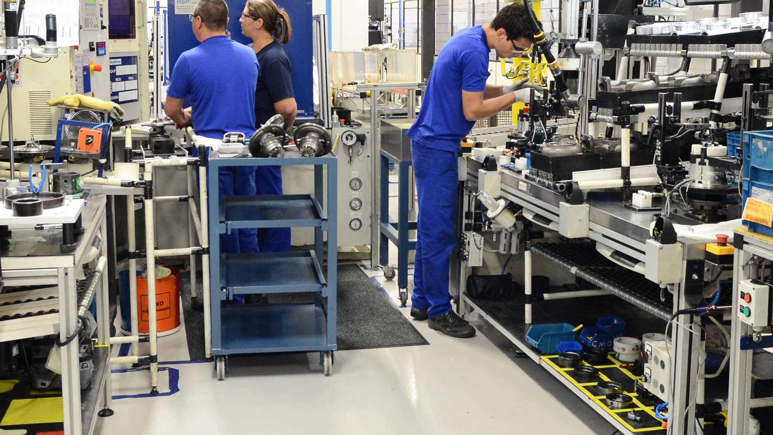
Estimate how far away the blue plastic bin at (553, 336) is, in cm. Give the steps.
Edge pixels: (526, 339), (575, 337)
True size ~ 21.7 cm
Size in pixels = sqrt((575 - 526)**2 + (339 - 337)**2) = 49 px
Focal length ~ 850 px
Depth = focal length * true size / size in pixels = 850 * 21.7 / 49 = 376.4 cm
